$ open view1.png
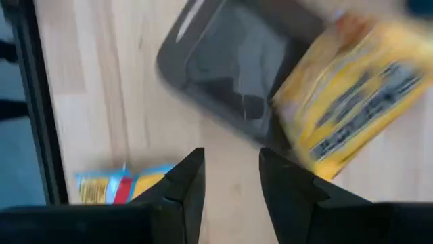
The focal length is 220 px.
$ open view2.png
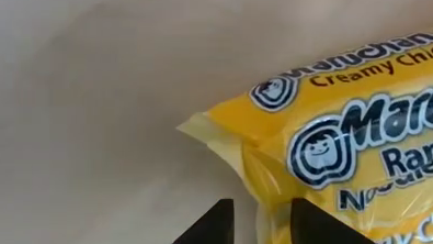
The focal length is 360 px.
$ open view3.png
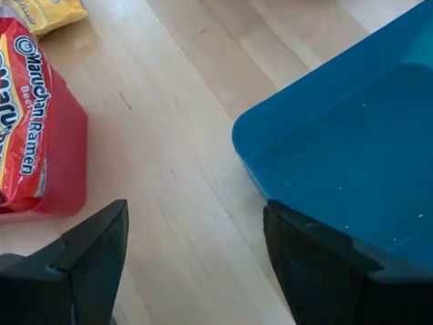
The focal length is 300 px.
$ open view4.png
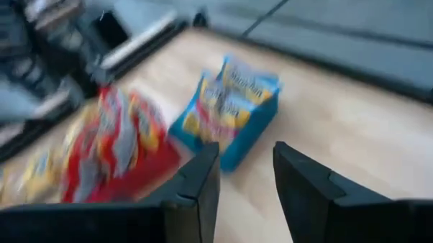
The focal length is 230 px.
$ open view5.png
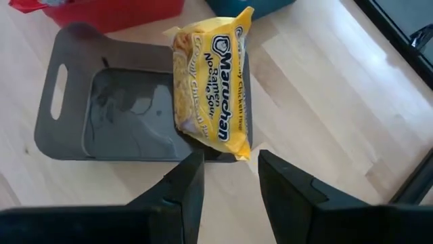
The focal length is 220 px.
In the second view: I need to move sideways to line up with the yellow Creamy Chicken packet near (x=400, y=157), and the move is 4.1 cm to the right.
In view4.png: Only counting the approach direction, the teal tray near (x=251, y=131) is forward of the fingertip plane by 25.4 cm.
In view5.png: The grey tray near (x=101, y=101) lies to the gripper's left.
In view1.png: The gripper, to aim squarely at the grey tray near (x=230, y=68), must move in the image up.
